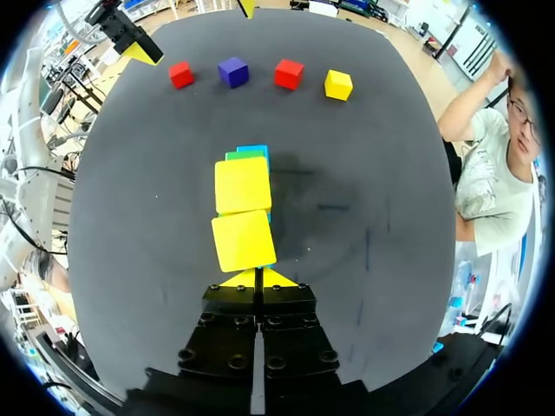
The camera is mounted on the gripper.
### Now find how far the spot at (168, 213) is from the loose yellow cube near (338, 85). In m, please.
Close to 0.261 m.

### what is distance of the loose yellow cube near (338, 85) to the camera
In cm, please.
Depth: 18.9 cm.

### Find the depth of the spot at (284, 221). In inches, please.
7.2 in, roughly.

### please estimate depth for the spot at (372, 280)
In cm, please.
I'd say 16.9 cm.

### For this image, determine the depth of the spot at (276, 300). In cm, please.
It's 6.6 cm away.

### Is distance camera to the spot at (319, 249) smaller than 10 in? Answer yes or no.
Yes

